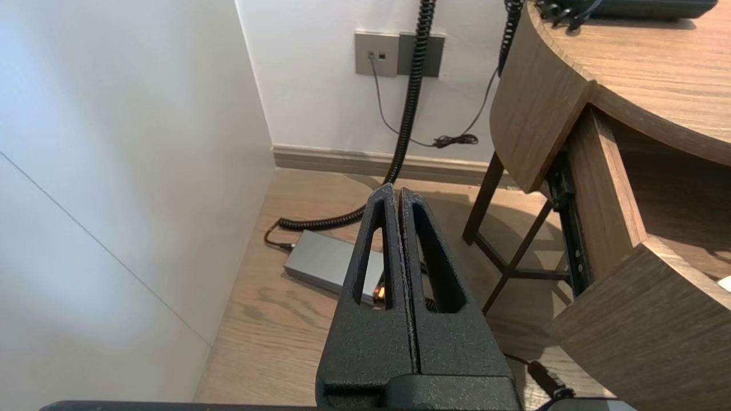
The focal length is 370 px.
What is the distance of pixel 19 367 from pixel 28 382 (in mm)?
21

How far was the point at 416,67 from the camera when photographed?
0.690 m

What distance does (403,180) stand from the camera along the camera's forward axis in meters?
1.004

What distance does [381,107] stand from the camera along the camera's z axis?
836 millimetres

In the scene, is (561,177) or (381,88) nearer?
(561,177)

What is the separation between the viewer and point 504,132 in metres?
0.435

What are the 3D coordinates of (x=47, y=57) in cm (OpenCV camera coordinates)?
(-29.3, -14.2, 33.8)

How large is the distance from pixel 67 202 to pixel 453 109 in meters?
0.699

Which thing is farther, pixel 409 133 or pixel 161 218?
pixel 409 133

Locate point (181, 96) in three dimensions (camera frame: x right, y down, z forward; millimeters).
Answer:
(-275, -172, 548)

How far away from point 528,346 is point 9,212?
80.7 cm

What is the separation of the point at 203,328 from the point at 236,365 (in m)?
0.096

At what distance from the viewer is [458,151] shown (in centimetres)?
91.2

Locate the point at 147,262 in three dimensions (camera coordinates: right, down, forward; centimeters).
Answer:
(-30.2, 7.0, 50.8)

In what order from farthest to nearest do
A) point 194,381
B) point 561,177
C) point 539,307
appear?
point 539,307, point 194,381, point 561,177

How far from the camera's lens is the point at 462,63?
728 mm

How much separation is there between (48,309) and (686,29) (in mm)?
698

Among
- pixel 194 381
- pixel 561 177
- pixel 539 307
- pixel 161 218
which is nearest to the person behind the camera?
pixel 561 177

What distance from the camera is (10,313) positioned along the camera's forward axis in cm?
32.7

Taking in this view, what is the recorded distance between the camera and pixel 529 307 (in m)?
0.789

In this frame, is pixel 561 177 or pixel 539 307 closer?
pixel 561 177

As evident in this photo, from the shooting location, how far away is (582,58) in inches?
13.27

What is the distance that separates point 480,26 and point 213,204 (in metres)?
0.585
